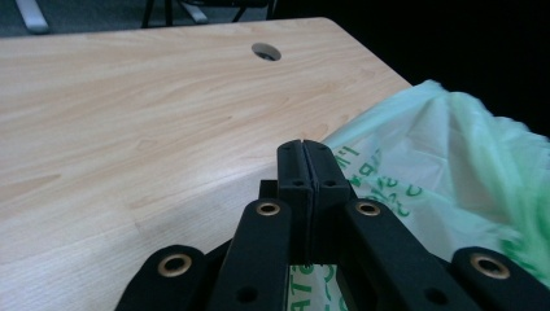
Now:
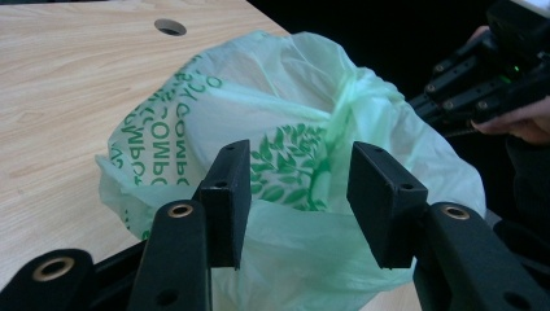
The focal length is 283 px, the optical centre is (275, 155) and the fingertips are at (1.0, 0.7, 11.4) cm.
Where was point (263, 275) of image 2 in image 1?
out of view
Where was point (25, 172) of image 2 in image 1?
[141, 204]
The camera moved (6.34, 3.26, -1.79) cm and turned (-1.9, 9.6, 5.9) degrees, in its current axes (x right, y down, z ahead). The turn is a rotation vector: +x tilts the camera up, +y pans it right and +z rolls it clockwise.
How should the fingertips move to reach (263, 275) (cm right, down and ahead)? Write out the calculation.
In image 1: out of view, so can't triangulate
Estimated depth ≈ 10.9 cm
Right of the camera = (x - centre x) × depth / focal length = (263 - 275) × 10.9 / 283 = -0.5 cm
Down from the camera = (y - centre y) × depth / focal length = (275 - 155) × 10.9 / 283 = 4.6 cm
From the fingertips = (right, down, depth) - fingertips = (-0.5, 4.6, 10.9) - (1.0, 0.7, 11.4) = (-1.5, 3.9, -0.5) cm
Between the fingers? no
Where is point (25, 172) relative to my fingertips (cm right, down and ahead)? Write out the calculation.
In image 1: (141, 204)
Lens distortion: small
With the camera's turn undone = (141, 204) rotated by (1.9, -9.6, -5.9) degrees = (85, 216)
Parallax in x = 85 - 25 = 60 px
Pixels from centre = 85 - 275 = -190 px
Depth = (focal length × move right - pixels from centre × move ahead) / parallax = (283 × 6.34 - (-190) × (-1.79)) / 60 = (1794.22 - 340.1) / 60 = 1454.12 / 60 = 24.2 cm
Right of the camera ≈ -21.6 cm
Down from the camera ≈ 1.5 cm
From the fingertips = (right, down, depth) - fingertips = (-21.6, 1.5, 24.2) - (1.0, 0.7, 11.4) = (-22.6, 0.8, 12.8) cm
Between the fingers? no
